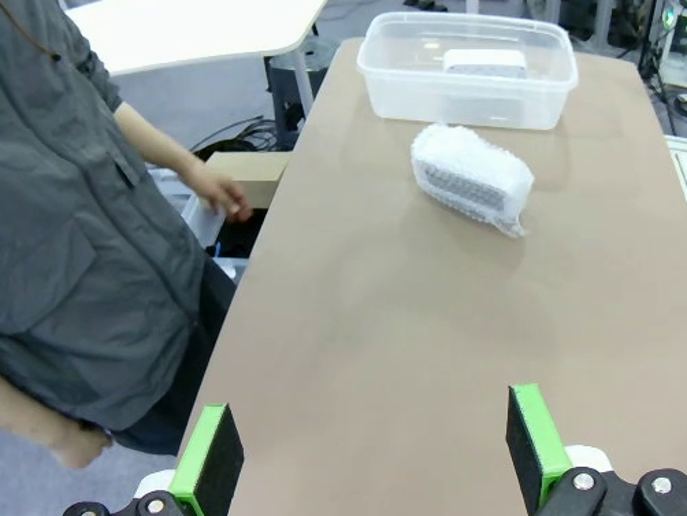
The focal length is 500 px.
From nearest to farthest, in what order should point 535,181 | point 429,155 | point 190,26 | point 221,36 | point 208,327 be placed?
1. point 429,155
2. point 535,181
3. point 208,327
4. point 221,36
5. point 190,26

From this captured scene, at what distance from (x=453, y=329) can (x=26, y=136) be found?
50.8 cm

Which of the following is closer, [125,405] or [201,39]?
[125,405]

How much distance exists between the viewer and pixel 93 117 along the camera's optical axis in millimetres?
544

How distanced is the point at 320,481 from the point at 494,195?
14.57 inches

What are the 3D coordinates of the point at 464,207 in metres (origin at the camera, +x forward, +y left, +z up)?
(0.611, -0.152, 0.064)

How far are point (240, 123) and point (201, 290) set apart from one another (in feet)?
5.931

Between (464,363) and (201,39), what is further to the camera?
(201,39)

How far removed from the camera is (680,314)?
1.627ft

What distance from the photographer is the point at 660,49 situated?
6.871 feet

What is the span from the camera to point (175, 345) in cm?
67.9

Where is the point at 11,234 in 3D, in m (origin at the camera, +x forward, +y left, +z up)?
(0.431, 0.340, 0.025)

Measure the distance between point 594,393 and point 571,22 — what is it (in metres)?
2.651

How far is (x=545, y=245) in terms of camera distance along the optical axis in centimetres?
58.5

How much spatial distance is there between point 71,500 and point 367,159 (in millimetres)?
1431

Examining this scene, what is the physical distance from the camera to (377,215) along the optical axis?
0.646 m

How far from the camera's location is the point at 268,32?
1032 millimetres

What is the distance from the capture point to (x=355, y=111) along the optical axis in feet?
2.608

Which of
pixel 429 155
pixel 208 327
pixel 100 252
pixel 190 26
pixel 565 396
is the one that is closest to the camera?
pixel 565 396

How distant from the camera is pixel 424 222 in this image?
2.064 feet

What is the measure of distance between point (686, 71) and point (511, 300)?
2.524 metres

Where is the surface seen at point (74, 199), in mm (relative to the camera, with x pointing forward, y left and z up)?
(495, 298, 66)

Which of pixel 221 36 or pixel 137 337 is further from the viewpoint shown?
pixel 221 36
